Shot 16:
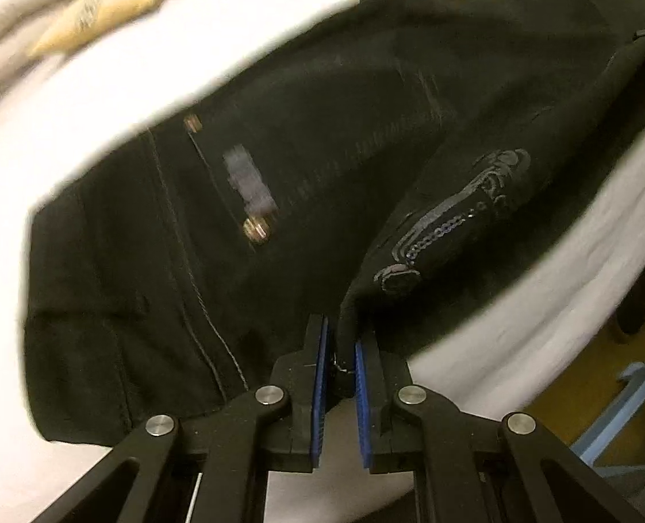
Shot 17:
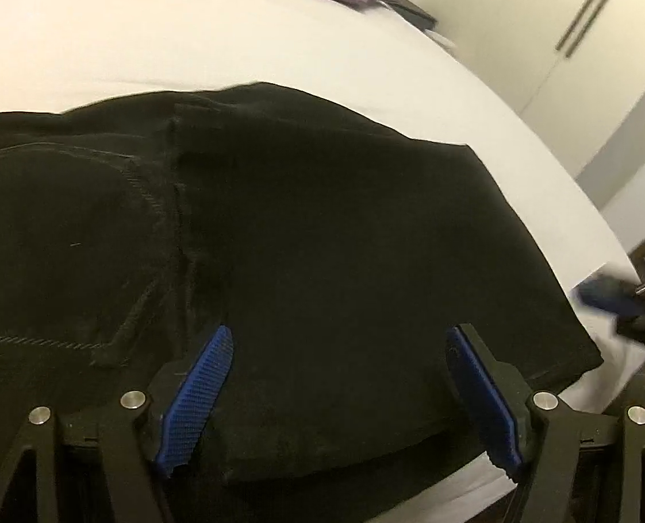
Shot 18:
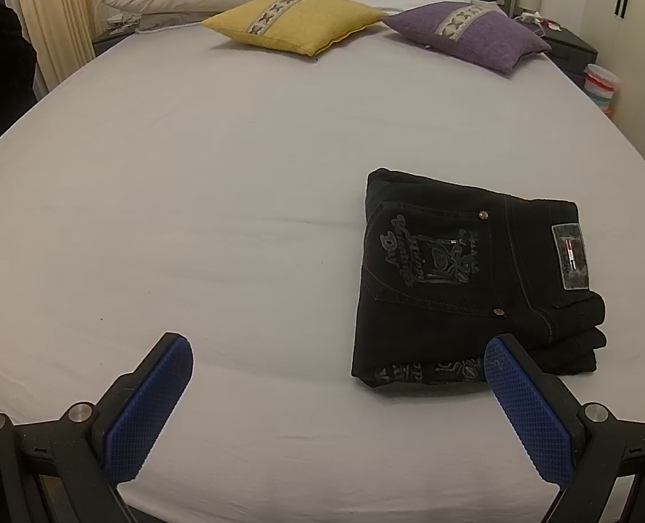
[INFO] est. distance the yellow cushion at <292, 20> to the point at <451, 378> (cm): 99
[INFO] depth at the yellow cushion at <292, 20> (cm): 85
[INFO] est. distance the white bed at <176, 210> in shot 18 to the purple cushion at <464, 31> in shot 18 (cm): 91
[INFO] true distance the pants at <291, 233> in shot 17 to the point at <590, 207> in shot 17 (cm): 57
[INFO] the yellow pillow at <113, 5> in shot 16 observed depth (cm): 60
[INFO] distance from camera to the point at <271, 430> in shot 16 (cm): 8
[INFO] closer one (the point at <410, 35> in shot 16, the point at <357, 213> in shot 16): point at <357, 213> in shot 16
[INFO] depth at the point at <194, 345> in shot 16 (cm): 16
